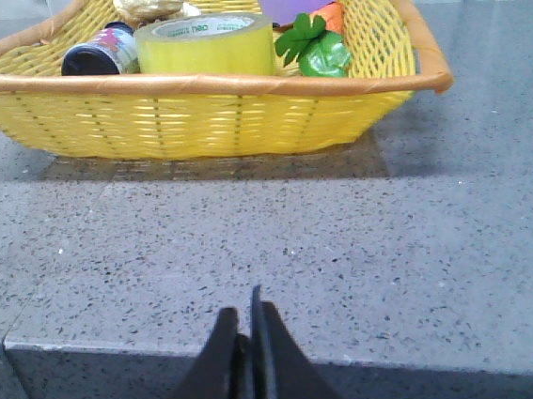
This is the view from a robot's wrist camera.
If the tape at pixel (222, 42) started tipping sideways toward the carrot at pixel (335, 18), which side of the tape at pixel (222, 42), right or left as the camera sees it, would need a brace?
Right
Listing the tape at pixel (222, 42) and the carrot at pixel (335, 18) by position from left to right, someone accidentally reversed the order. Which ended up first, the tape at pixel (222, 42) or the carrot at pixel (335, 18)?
The carrot
